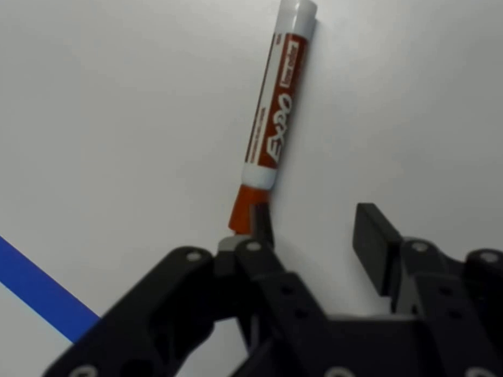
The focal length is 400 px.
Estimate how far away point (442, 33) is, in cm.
18.8
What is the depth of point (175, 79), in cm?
21.6
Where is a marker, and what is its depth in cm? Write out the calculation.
Pixel: (295, 23)
Edge pixels: (255, 112), (289, 120)
Span in the image = √((289 - 255)² + (120 - 112)²) = 35 px
True span ≈ 1.7 cm
Distance = focal length · true span / span in the image = 400 · 1.7 / 35 = 19.4 cm
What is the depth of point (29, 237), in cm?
23.7
